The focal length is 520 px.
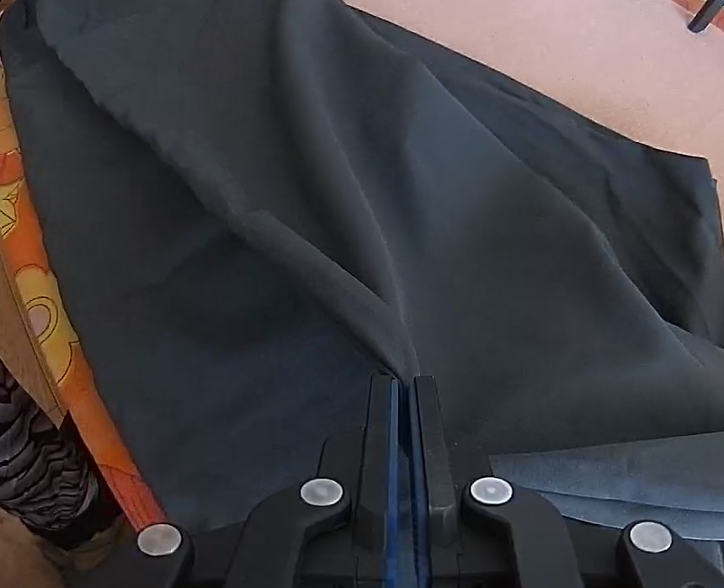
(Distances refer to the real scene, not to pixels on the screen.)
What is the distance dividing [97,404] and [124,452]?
0.026 metres

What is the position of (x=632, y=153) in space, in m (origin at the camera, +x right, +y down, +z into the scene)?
(0.152, -0.077, 0.256)

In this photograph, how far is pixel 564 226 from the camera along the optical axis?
0.218m

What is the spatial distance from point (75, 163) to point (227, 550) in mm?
261

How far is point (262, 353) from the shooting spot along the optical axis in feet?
0.661

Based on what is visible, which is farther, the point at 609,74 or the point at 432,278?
the point at 609,74

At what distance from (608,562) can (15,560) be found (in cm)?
54.9

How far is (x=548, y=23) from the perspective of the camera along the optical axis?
0.336 meters

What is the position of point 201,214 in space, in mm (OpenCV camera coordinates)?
(-76, -36, 236)

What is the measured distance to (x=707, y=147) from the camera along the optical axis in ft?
0.906

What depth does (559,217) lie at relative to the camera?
22.1 cm

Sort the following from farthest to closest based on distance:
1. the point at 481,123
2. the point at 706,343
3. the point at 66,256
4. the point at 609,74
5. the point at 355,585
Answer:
1. the point at 609,74
2. the point at 481,123
3. the point at 66,256
4. the point at 706,343
5. the point at 355,585

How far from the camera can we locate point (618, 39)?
33.1 cm

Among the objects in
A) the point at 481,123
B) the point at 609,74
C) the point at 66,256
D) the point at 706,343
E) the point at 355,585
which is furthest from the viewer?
the point at 609,74

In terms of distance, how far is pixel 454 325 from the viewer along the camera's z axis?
0.668ft

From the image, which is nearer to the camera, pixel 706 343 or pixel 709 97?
pixel 706 343

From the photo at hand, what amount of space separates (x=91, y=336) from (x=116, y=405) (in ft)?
0.118

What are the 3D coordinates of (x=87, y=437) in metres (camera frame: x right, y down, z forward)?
(-0.115, 0.061, 0.191)

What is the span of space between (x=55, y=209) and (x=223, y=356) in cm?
13.6

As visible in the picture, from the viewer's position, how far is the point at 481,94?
11.01 inches

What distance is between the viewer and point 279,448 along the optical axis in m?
0.184

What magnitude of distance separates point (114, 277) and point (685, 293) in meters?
0.267

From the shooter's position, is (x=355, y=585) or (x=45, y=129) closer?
(x=355, y=585)
